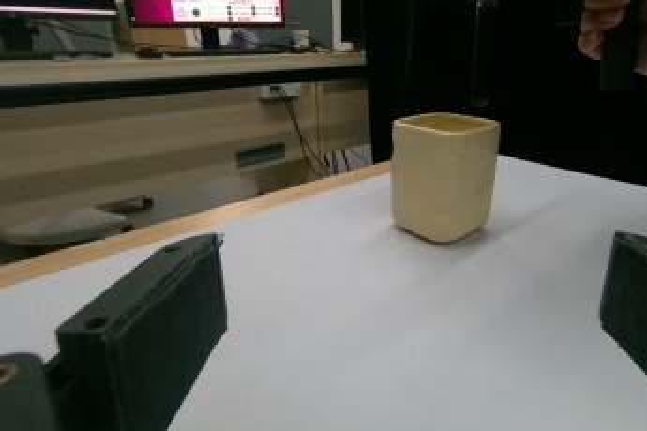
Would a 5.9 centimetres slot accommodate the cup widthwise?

no

